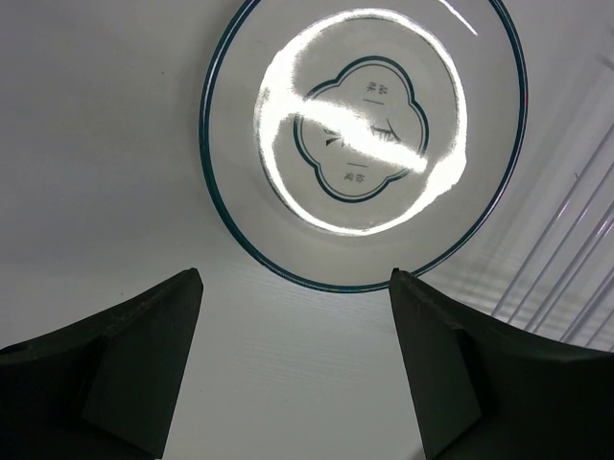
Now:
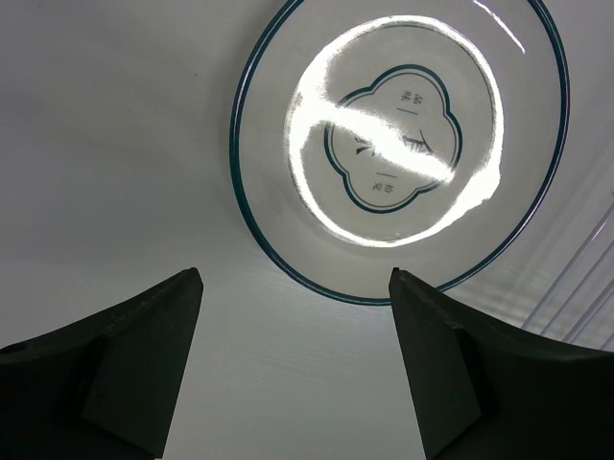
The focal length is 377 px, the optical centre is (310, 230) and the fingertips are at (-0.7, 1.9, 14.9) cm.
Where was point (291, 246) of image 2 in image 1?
[267, 239]
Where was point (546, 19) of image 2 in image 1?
[499, 6]
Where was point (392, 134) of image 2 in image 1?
[360, 124]
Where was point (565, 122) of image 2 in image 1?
[524, 105]
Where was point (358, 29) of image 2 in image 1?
[320, 23]
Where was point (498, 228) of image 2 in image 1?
[468, 212]
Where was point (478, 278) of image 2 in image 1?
[451, 261]
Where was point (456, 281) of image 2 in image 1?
[430, 265]
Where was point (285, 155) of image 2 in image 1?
[256, 149]
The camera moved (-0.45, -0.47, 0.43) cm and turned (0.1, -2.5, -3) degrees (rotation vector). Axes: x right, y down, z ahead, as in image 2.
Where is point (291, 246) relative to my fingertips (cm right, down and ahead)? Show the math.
In image 1: (267, 239)
Lens distortion: small
With the camera's turn undone = (267, 239) rotated by (-0.1, 2.5, 3) degrees = (283, 238)
Parallax in x = 283 - 291 = -8 px, too small to triangulate
Depth ≈ 21.4 cm
Right of the camera = (x - centre x) * depth / focal length = (291 - 310) * 21.4 / 377 = -1.1 cm
Down from the camera = (y - centre y) * depth / focal length = (246 - 230) * 21.4 / 377 = 0.9 cm
From the fingertips = (right, down, depth) - fingertips = (-1.1, 0.9, 21.4) - (-0.7, 1.9, 14.9) = (-0.4, -1.0, 6.5) cm
Between the fingers? no
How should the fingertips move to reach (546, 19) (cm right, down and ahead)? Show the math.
In image 1: (499, 6)
Lens distortion: small
With the camera's turn undone = (499, 6) rotated by (-0.1, 2.5, 3) degrees = (532, 12)
Parallax in x = 532 - 546 = -14 px
Pixels from centre = 532 - 310 = 222 px
Depth = (focal length * move right - pixels from centre * move ahead) / parallax = (377 * (-0.45) - 222 * 0.43) / (-14) = (-169.65 - 95.46) / (-14) = -265.11 / (-14) = 18.9 cm
Right of the camera ≈ 11.9 cm
Down from the camera ≈ -10.7 cm
From the fingertips = (right, down, depth) - fingertips = (11.9, -10.7, 18.9) - (-0.7, 1.9, 14.9) = (12.6, -12.6, 4.0) cm
Between the fingers? no
